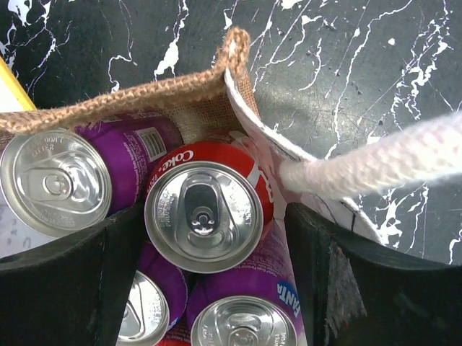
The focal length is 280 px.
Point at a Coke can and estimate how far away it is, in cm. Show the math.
Location: (209, 207)
Edges: (148, 235), (265, 177)
Size in the image = √((265 − 148)² + (235 − 177)²) = 131 px
Actual size ≈ 6.2 cm
Distance = focal length × actual size ÷ size in the image = 280 × 6.2 ÷ 131 = 13.3 cm
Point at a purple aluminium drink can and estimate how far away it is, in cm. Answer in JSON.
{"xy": [249, 303], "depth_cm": 13.8}
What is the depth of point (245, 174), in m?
0.13
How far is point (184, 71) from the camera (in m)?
0.22
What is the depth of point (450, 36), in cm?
20.6
